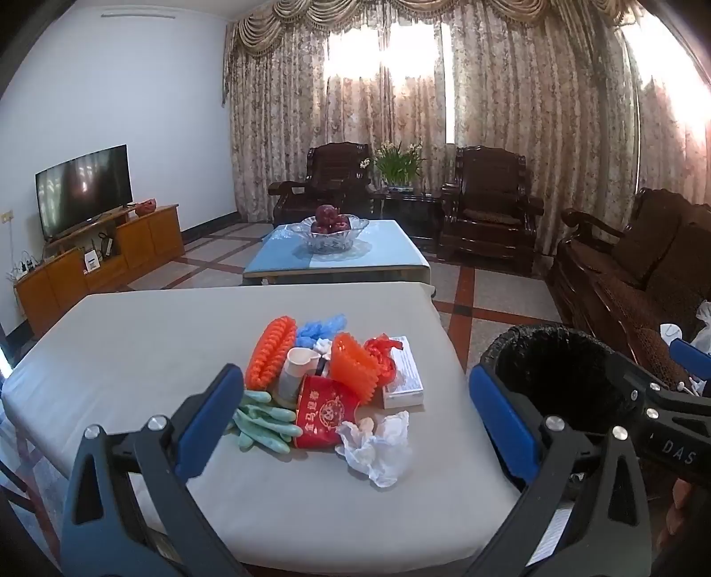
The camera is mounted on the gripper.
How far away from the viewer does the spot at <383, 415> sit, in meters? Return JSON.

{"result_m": 0.349}

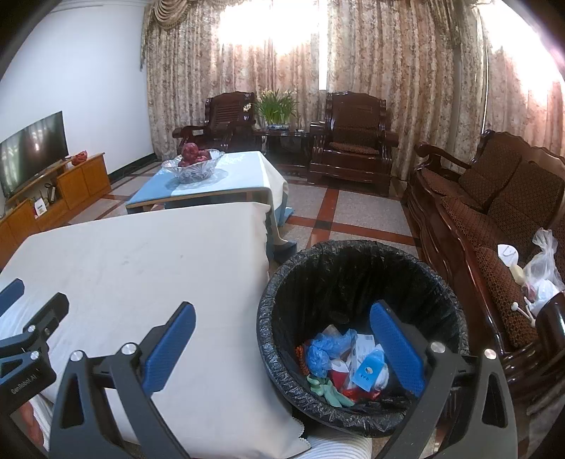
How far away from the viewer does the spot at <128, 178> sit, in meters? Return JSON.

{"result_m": 2.758}

